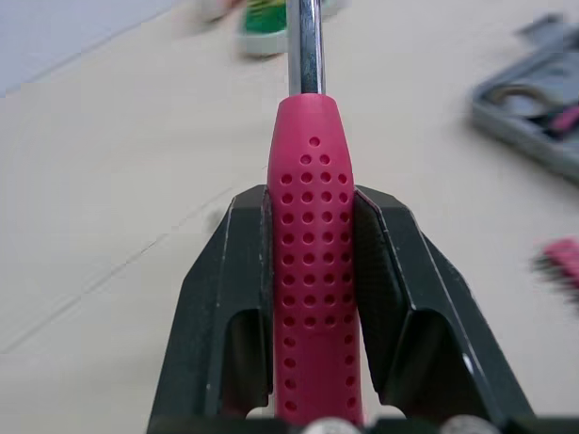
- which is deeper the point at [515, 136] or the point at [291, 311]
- the point at [515, 136]
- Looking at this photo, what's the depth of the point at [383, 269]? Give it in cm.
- approx. 6.3 cm
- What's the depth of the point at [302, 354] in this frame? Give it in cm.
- approx. 8.0 cm
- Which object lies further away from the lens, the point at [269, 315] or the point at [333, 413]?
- the point at [333, 413]
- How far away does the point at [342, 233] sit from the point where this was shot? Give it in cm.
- approx. 8.2 cm
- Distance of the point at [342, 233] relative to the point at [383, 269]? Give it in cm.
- approx. 2.0 cm
